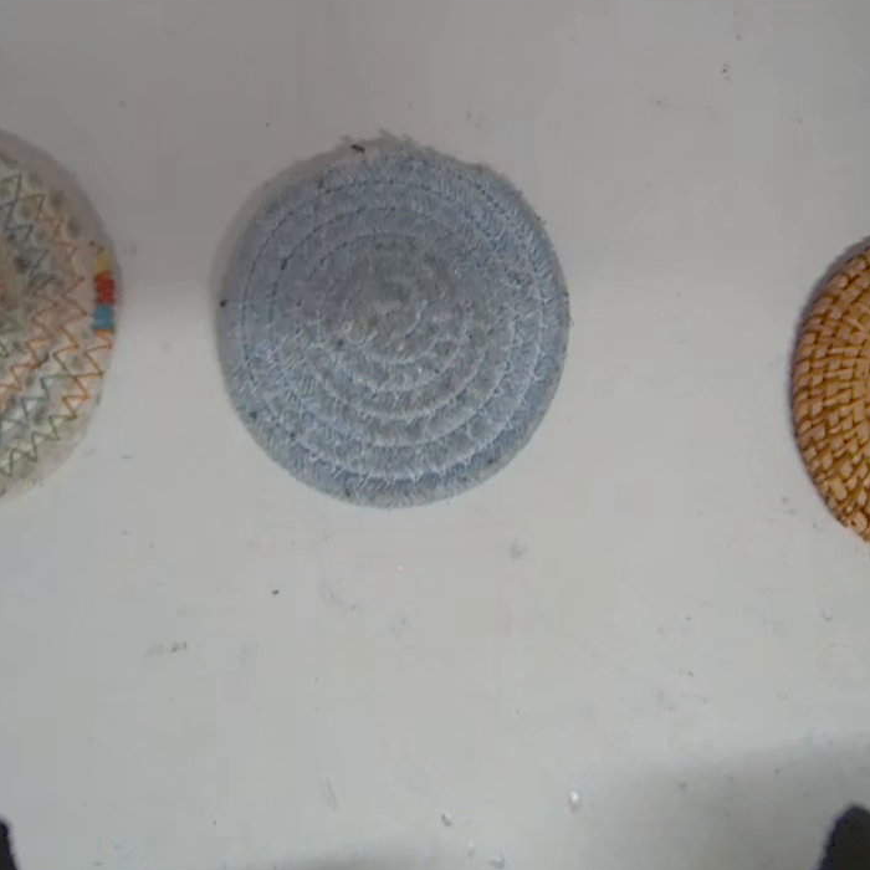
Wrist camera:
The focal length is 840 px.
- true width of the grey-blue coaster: 4.3in.
